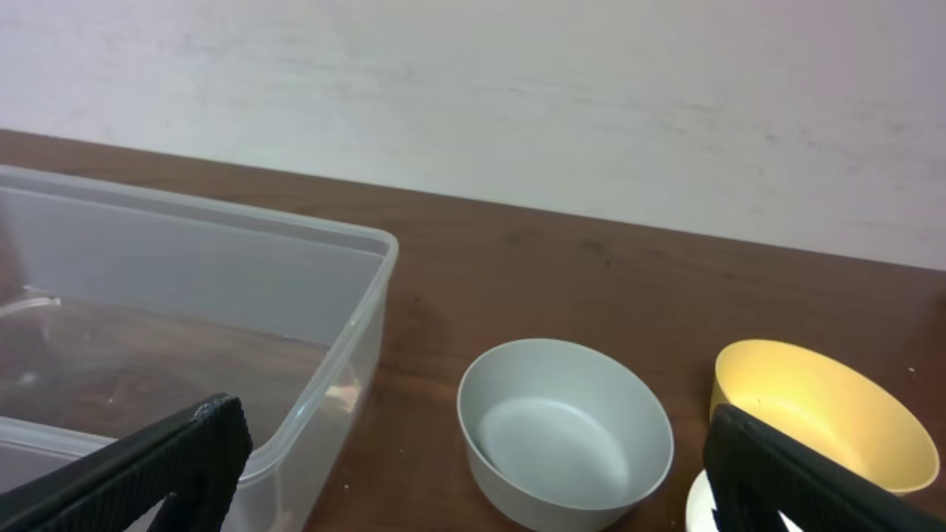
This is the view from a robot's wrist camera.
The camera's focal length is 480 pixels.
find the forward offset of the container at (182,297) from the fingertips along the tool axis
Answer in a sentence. The along-axis distance from the fingertips to the container at (182,297) works out to 24.1 centimetres.
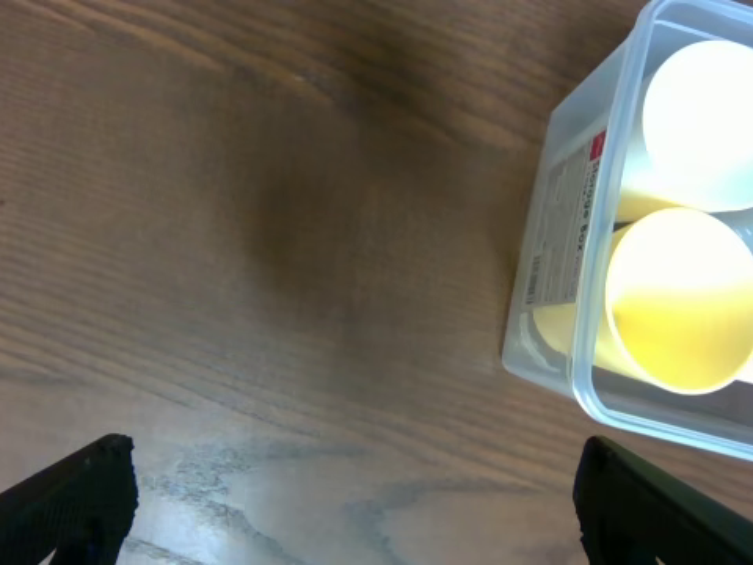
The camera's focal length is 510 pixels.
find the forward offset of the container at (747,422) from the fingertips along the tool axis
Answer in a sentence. The along-axis distance from the fingertips to the container at (747,422) works out to 16.9 centimetres.
